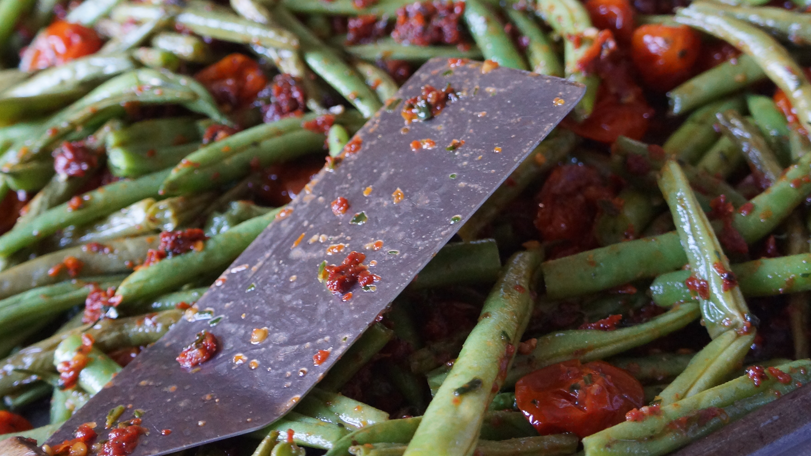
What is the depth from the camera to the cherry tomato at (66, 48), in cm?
37.5
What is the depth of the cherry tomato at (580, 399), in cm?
26.0
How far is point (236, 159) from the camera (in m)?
0.327
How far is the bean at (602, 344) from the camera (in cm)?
26.9
